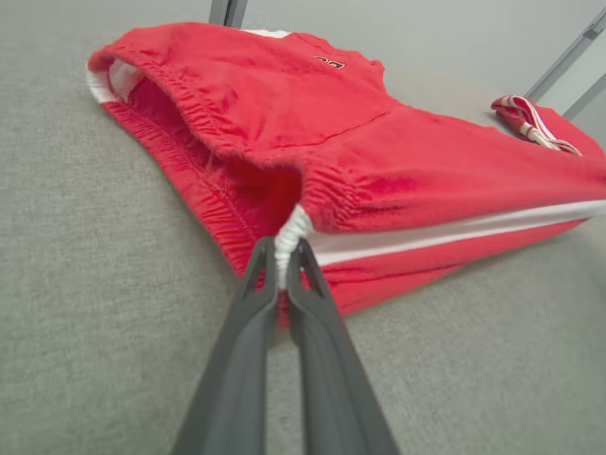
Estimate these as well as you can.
Q: Given 90 cm, is pixel x=432, y=85 nearer the camera than that?
(A) Yes (B) No
A: A
Q: Guess how far pixel x=530, y=140 is from the lens.
(A) 19.7 cm (B) 42.1 cm
A: B
Q: how far between pixel x=530, y=140 and pixel x=337, y=253
(A) 18.6 cm (B) 40.8 cm
A: B
Q: Straight-line distance, pixel x=561, y=325 to pixel x=71, y=158?
(A) 7.4 cm (B) 32.3 cm (C) 19.7 cm (D) 12.1 cm
A: B
Q: Depth estimate for pixel x=503, y=401, please.
(A) 18.2 cm (B) 37.4 cm
A: A
Q: Tell me the distance from the camera to pixel x=337, y=253.
(A) 26.0 cm (B) 13.9 cm (C) 7.4 cm (D) 3.9 cm
A: B
Q: How far away does pixel x=62, y=35 sit from the point where this was shot?
(A) 23.6 cm (B) 35.2 cm (C) 15.9 cm (D) 10.7 cm
A: A
Q: What is the true 3D distance from pixel x=503, y=401 to pixel x=432, y=85?
(A) 21.4 cm (B) 64.0 cm (C) 37.0 cm
A: C
